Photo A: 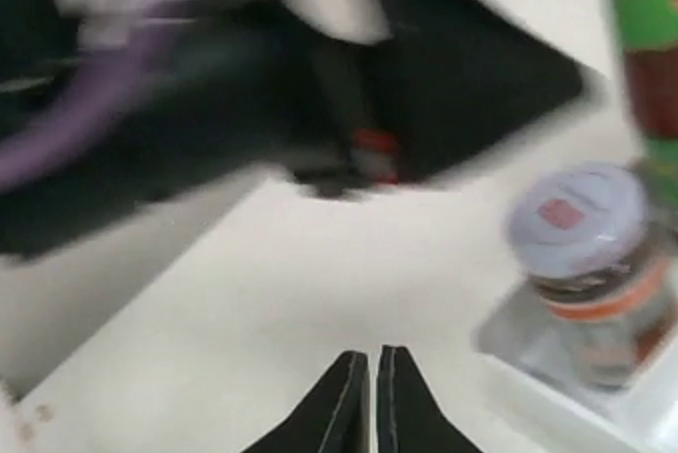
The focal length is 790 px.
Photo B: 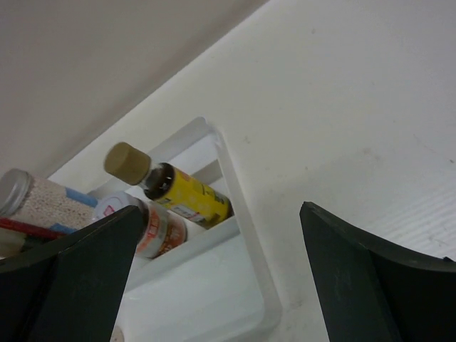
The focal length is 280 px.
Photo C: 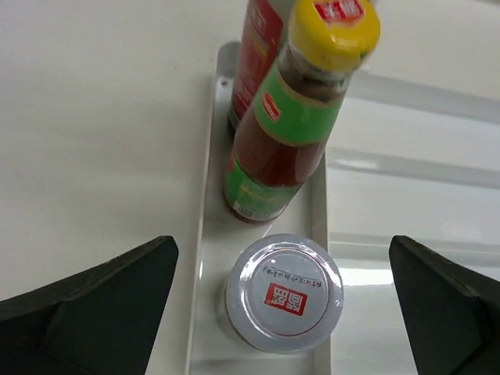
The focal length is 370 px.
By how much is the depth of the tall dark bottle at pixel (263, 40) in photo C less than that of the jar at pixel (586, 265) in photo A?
128 mm
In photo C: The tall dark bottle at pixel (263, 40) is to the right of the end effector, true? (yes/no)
no
